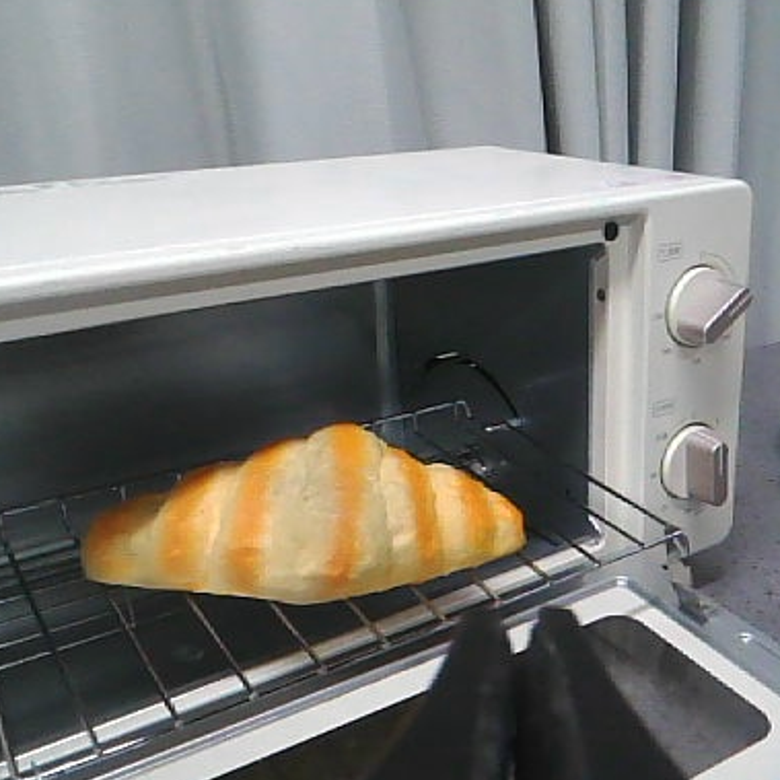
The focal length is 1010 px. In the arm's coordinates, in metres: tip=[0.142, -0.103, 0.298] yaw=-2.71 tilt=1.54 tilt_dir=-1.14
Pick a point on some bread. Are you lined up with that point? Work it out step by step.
Bread: pixel (332, 515)
Where the gripper would land if it went straight down: below the image
Gap right in the image: about -0.072 m
Gap up in the image: about 0.216 m
Image right, in the arm's axes = (cos(yaw), sin(yaw)) = (cos(-2.71), sin(-2.71)) = (-0.908, -0.418)
Image up, in the arm's axes = (-sin(yaw), cos(yaw)) = (0.418, -0.908)
Move = gap right * image right + gap up * image up = -0.072 * (-0.908, -0.418) + 0.216 * (0.418, -0.908) = (0.156, -0.166) m
New position = tip + move = (0.142, -0.103) + (0.156, -0.166) = (0.298, -0.269) m
Length of the move = sqrt(0.156^2 + (-0.166)^2) = 0.228 m
Lined up (within 0.02 m)? 0.228 >= 0.02, so no
